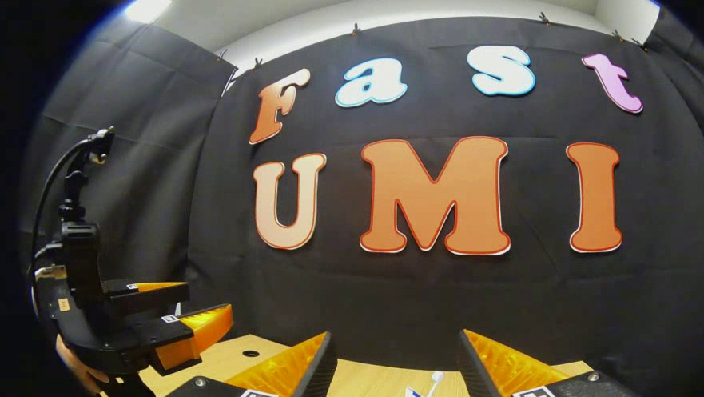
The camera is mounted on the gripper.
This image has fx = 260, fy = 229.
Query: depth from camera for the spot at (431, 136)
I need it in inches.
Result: about 23.7 inches
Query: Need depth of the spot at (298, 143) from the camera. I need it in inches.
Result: about 31.5 inches
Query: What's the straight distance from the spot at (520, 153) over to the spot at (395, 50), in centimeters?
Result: about 58.0 centimeters
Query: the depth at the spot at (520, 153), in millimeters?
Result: about 490 millimeters
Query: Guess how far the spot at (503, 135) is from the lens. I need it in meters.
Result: about 0.518 meters
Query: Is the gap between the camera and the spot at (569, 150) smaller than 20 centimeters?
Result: no
